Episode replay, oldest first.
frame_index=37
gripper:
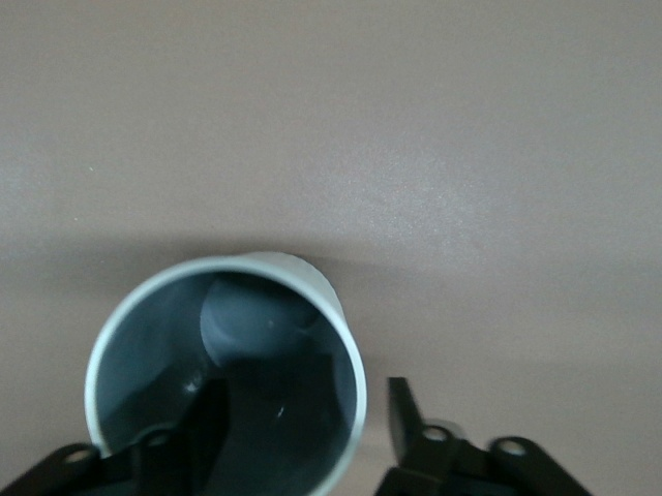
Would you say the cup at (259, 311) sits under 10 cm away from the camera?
no
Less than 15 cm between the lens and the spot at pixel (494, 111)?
no
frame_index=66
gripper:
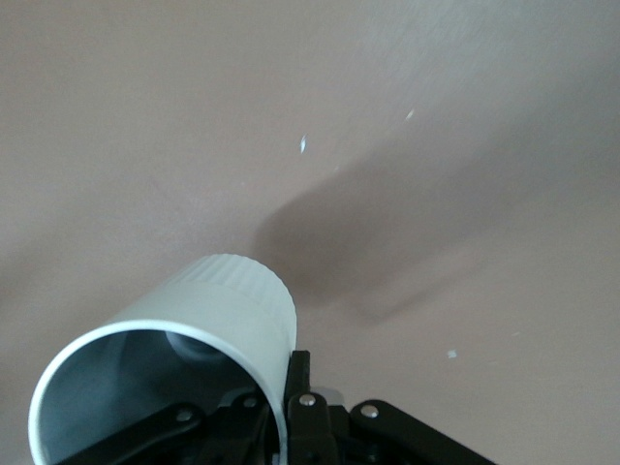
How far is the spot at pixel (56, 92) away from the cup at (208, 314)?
approx. 22.4 cm
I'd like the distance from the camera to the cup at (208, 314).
approx. 12.1 cm
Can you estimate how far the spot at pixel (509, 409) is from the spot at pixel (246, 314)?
approx. 23.6 cm
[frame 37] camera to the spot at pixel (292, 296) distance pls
approx. 20.0 cm
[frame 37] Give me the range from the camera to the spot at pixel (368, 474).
approx. 20.5 cm
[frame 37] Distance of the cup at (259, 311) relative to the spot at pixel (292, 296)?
approx. 1.8 cm
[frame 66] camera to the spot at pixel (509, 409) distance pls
approx. 26.9 cm
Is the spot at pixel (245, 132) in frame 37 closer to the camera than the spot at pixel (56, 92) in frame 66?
yes
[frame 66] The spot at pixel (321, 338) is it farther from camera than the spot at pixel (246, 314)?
yes
